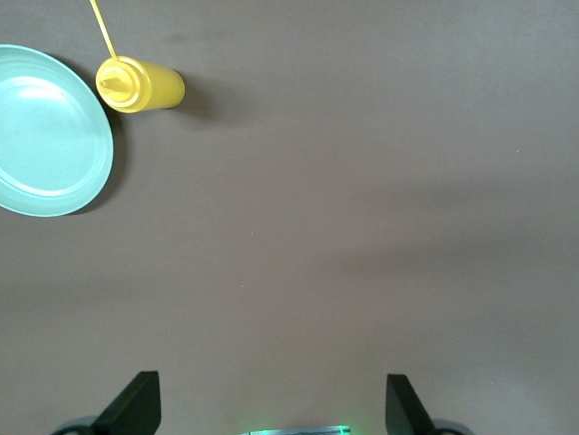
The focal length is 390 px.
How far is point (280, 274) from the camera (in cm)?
56.7
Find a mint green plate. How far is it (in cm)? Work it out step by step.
Position in the image: (45, 129)
Opposite edges: (46, 55), (46, 216)
Size in pixels = 216 - 55 = 161 px
Physical size ~ 19.3 cm
Depth = focal length * physical size / size in pixels = 390 * 19.3 / 161 = 46.8 cm
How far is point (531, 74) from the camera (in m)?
0.490
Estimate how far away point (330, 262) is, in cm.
56.4
